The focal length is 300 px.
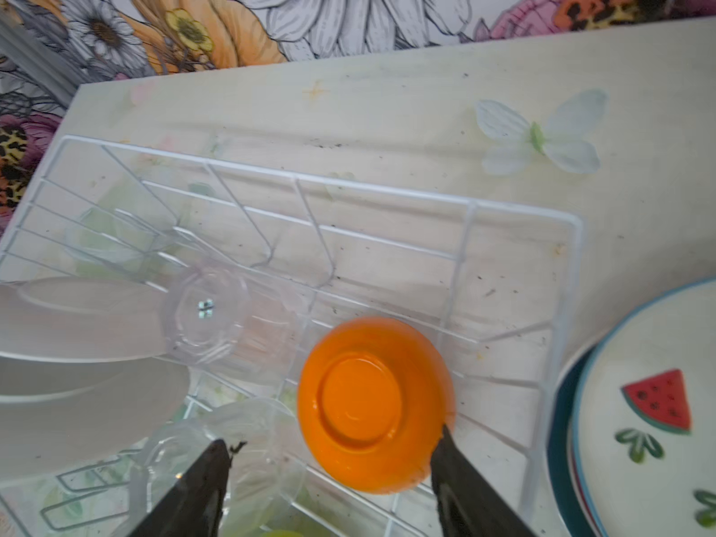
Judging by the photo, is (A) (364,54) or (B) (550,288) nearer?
(B) (550,288)

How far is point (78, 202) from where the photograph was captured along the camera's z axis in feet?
1.433

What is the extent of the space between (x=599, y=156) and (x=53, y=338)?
42.7cm

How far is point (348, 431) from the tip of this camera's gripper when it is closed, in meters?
0.095

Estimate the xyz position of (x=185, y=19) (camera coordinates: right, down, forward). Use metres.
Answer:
(-0.243, -0.325, 0.416)

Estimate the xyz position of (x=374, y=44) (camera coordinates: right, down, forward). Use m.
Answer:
(0.018, -0.263, 0.397)

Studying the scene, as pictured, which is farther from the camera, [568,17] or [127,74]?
[127,74]

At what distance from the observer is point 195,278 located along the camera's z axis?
193 millimetres

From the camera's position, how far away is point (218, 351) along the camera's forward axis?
18.0cm

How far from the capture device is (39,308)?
7.29 inches

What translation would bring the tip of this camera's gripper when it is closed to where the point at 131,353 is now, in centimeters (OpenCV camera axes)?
(-13.6, -0.4, 8.7)

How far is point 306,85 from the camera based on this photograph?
1.289 ft

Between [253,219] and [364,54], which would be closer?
[253,219]

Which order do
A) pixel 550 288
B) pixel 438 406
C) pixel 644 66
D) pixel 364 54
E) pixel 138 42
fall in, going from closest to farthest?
pixel 438 406 < pixel 550 288 < pixel 644 66 < pixel 364 54 < pixel 138 42

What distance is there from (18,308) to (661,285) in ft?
1.465

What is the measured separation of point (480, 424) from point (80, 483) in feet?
1.339

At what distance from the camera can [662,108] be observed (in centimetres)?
28.1

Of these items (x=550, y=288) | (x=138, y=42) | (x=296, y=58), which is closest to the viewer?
(x=550, y=288)

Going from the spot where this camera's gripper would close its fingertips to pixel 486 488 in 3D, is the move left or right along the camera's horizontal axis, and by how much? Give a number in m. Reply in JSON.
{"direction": "right", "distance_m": 0.041}

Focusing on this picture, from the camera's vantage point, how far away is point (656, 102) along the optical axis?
0.284 m

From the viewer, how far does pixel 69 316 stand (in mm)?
187

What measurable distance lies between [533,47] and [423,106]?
11.4 centimetres

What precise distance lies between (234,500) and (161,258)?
0.297m

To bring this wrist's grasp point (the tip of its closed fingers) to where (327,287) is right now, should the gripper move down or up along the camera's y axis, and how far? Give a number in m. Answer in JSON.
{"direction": "up", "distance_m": 0.037}

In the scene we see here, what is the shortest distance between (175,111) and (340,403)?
1.590ft

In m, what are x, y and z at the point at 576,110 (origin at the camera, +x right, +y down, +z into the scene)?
(0.193, -0.131, 0.297)

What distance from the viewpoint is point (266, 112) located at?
39.7 centimetres
